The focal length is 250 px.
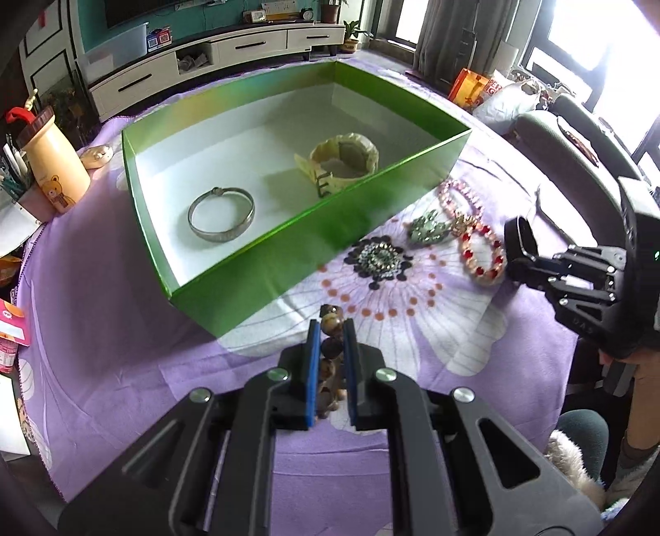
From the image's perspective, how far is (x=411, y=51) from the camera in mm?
1847

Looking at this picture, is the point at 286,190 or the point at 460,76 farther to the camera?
the point at 460,76

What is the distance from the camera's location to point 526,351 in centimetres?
16.4

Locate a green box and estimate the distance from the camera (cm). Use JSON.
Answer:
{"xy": [264, 264], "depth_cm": 12.5}

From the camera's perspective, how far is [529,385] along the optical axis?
5.78 inches

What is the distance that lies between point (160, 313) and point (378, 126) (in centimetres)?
31.1

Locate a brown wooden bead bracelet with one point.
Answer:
(331, 351)

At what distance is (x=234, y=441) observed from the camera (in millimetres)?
48

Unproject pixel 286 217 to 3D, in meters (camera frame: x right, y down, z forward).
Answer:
(-0.036, -0.037, 0.207)

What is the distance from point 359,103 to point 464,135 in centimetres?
15.7

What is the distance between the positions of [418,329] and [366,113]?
267 millimetres

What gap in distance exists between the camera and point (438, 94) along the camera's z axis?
1.556 meters

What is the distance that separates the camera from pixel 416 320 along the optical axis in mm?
174

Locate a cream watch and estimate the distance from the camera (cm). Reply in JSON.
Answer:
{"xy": [345, 159], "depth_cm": 23.7}

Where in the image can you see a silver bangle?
[222, 215]

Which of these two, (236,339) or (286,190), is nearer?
(236,339)

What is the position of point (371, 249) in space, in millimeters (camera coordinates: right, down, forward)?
(33, -10, 201)

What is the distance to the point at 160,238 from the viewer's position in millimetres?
184

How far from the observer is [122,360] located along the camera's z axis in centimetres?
12.9

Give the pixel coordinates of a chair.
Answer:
(578, 157)

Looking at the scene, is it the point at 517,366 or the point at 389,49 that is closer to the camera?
the point at 517,366

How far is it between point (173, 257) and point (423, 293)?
0.201 meters

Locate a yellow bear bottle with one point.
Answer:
(52,165)
